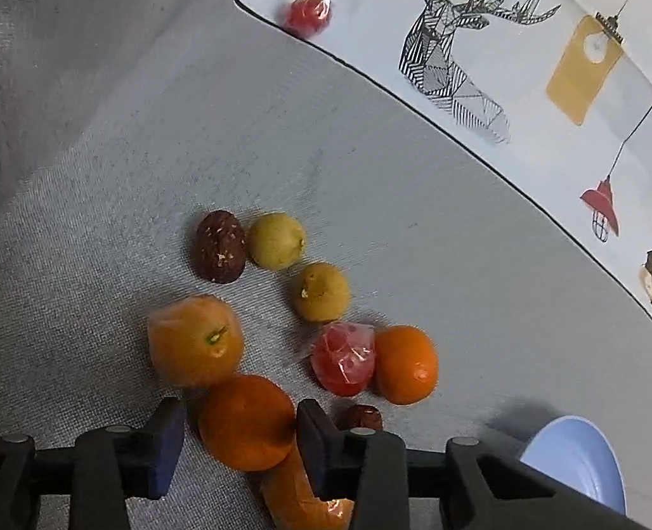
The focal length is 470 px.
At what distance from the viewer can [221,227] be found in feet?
0.635

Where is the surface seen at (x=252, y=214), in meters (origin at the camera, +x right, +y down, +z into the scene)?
(-0.035, -0.024, 0.226)

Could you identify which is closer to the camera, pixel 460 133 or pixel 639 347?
pixel 460 133

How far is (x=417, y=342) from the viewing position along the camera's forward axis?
212mm

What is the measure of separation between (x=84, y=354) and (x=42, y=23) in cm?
12.0

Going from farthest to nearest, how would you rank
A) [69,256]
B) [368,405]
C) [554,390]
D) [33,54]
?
[554,390], [368,405], [69,256], [33,54]

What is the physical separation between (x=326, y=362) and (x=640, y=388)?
0.400m

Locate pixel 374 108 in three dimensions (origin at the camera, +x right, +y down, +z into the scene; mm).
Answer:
(36, -107, 314)

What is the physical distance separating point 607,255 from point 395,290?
1.054ft

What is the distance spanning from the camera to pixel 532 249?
1.172 feet

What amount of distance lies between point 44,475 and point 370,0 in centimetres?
39.5

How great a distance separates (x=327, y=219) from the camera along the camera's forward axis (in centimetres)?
25.1

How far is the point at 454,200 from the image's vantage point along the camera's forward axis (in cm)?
32.1

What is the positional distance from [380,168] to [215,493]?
209 millimetres

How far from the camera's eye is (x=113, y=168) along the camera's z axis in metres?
0.194

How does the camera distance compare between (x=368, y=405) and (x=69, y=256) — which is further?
(x=368, y=405)

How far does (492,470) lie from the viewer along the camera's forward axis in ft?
0.280

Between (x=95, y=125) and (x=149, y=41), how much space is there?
0.060 metres

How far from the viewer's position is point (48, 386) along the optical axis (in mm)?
147

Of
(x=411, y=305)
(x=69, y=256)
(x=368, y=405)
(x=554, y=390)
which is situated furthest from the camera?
(x=554, y=390)

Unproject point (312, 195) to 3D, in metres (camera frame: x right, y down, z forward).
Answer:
(-0.007, -0.037, 0.251)

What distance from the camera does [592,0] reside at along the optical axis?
0.365 meters

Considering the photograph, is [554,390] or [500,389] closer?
[500,389]
